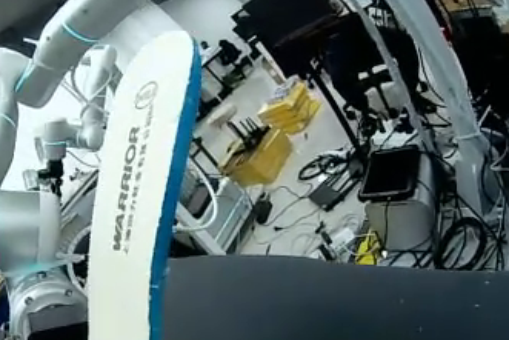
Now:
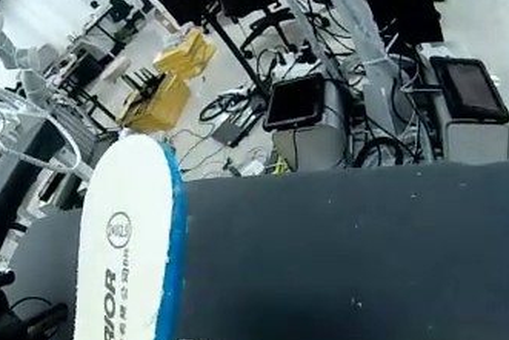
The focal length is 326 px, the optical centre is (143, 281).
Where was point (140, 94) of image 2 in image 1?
[244, 144]
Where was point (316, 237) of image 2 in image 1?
[382, 335]
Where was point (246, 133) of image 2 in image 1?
[342, 197]
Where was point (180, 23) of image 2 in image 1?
[286, 75]
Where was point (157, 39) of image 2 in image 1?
[264, 88]
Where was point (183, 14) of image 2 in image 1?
[289, 67]
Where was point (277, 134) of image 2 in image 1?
[370, 206]
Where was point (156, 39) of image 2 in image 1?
[262, 88]
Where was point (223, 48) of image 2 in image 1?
[326, 106]
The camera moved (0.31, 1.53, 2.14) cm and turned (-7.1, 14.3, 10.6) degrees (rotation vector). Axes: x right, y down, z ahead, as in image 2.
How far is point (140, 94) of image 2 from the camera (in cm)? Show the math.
In image 1: (244, 144)
Lens distortion: too large to triangulate
Estimated depth ≈ 201.4 cm
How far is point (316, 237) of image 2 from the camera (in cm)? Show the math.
In image 1: (382, 335)
Lens distortion: too large to triangulate
Estimated depth ≈ 18.7 cm
